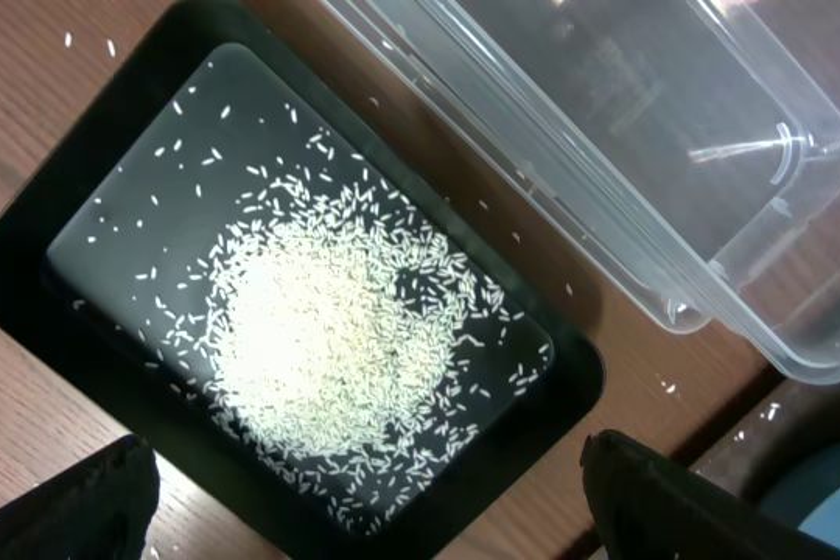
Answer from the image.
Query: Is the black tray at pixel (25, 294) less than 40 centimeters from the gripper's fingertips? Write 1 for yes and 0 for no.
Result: 1
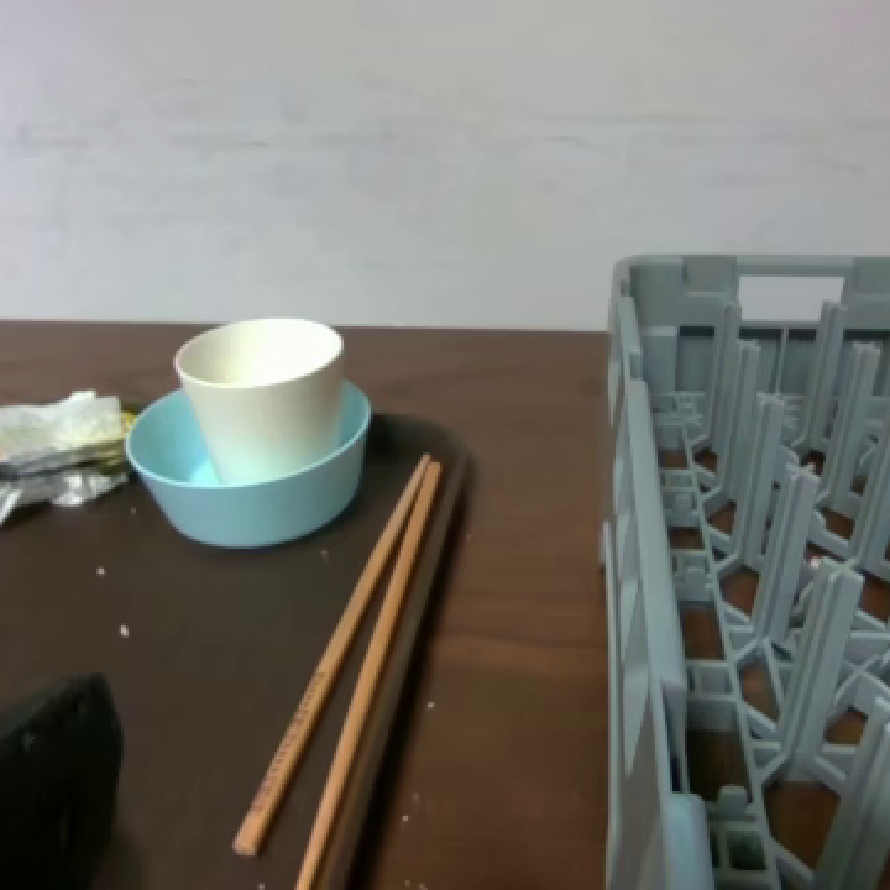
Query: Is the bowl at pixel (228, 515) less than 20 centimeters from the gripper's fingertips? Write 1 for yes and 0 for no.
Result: 0
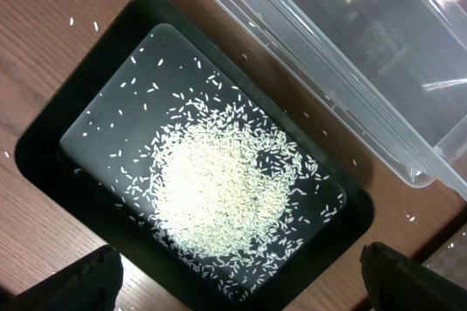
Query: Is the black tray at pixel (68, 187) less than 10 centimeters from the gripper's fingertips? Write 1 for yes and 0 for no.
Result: 0
